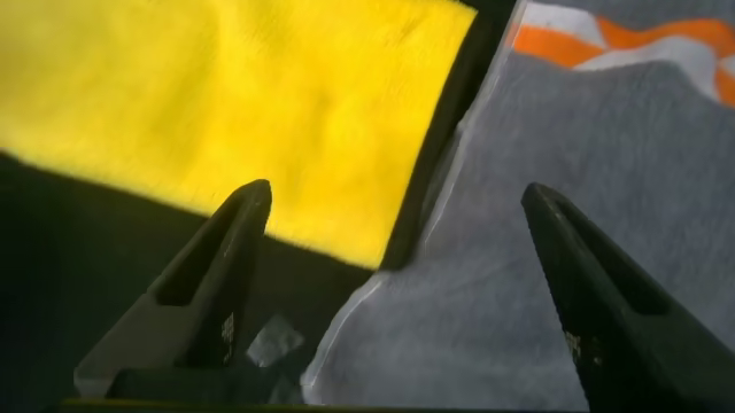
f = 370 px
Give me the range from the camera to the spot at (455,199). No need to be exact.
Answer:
20 cm
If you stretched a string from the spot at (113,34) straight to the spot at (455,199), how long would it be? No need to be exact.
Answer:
20 cm
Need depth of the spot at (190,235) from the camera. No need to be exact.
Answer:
21 cm
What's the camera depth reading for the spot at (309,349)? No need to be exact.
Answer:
21 cm
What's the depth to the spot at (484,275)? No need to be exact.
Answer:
20 cm
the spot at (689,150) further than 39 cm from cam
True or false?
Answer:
False
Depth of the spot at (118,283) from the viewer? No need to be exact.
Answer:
21 cm
